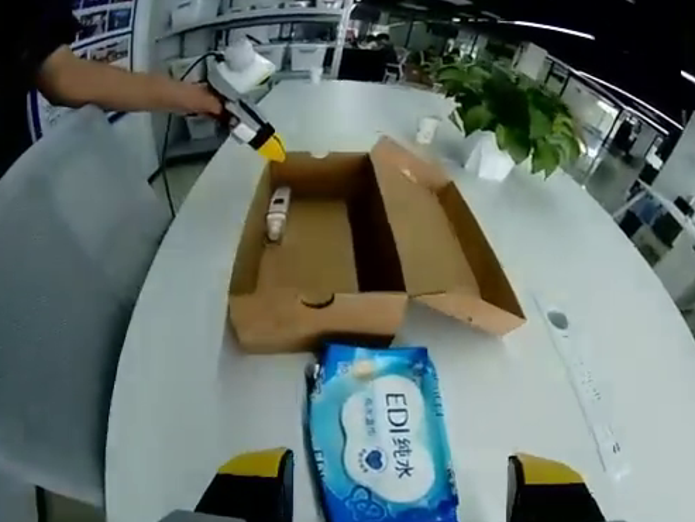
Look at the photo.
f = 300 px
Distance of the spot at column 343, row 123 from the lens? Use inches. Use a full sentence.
The range from the camera to the spot at column 343, row 123 is 32.9 in.
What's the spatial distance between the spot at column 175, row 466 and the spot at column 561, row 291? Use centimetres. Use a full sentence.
The spot at column 175, row 466 and the spot at column 561, row 291 are 58.4 cm apart.
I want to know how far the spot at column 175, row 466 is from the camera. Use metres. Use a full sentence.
Along the camera's viewing axis, the spot at column 175, row 466 is 0.193 m out.
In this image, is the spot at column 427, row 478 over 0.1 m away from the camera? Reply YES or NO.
YES
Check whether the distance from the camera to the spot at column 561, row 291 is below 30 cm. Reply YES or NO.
NO
